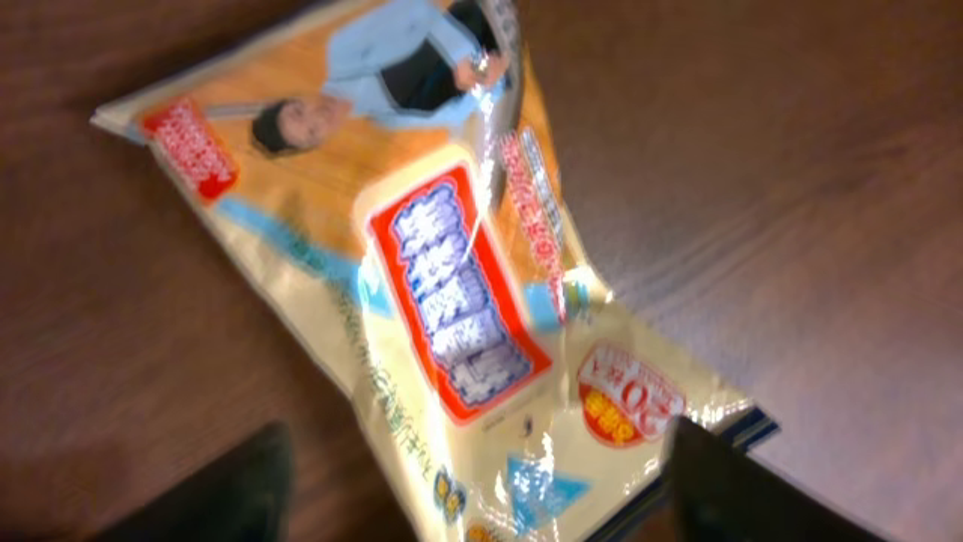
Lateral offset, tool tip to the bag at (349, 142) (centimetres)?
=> Roughly 3.8 centimetres to the left for the bag at (349, 142).
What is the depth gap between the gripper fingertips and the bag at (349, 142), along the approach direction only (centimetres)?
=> Roughly 7.3 centimetres ahead of the tips.
